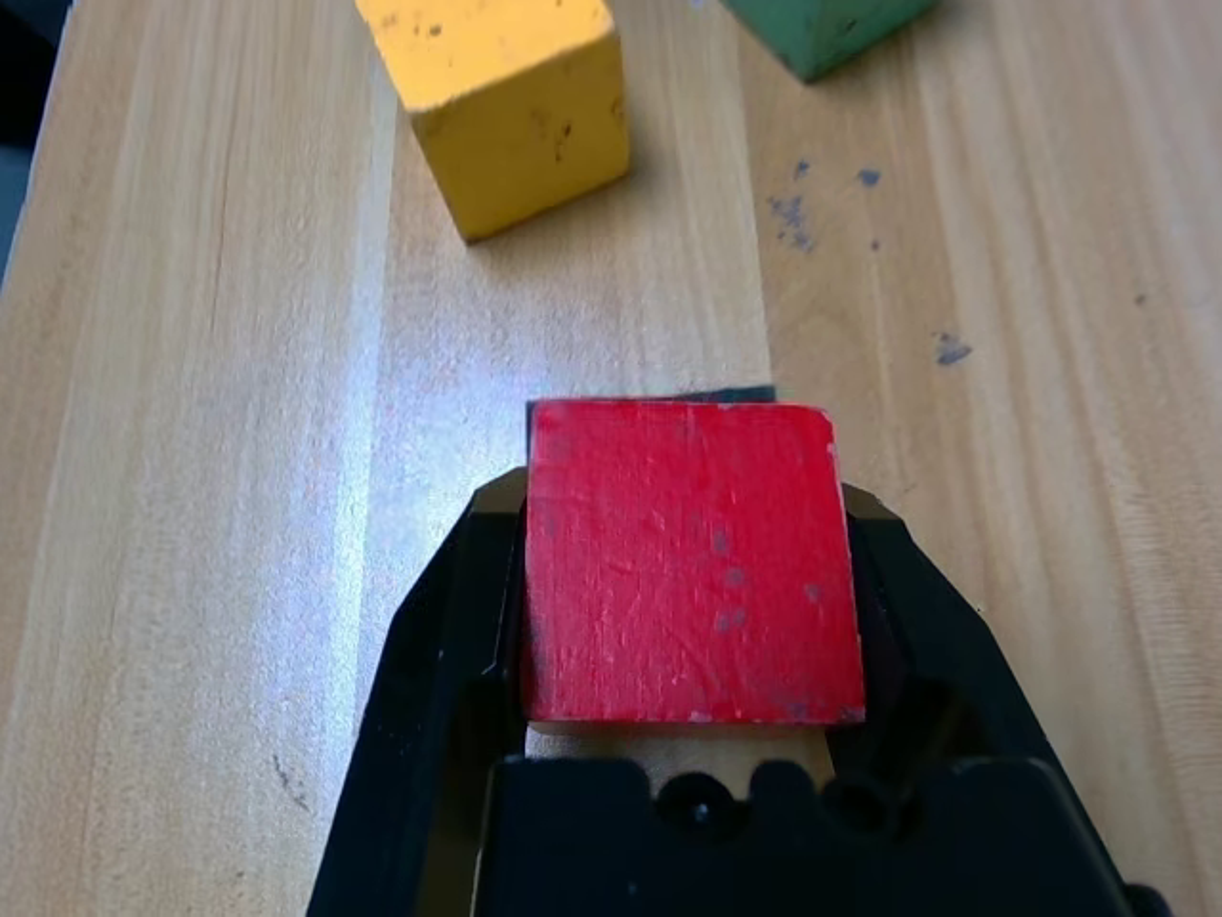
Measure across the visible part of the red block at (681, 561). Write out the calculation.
True size: about 4.5 cm
Edges: (526, 561), (850, 561)
Size in the image = 850 - 526 = 324 px
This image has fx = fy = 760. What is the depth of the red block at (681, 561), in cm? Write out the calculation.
Depth = focal length * true size / size in the image = 760 * 4.5 / 324 = 10.6 cm
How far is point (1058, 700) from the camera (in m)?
0.125
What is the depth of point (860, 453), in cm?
14.4
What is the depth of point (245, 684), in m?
0.142
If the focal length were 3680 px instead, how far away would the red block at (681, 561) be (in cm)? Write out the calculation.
Depth = focal length * true size / size in the image = 3680 * 4.5 / 324 = 51.1 cm
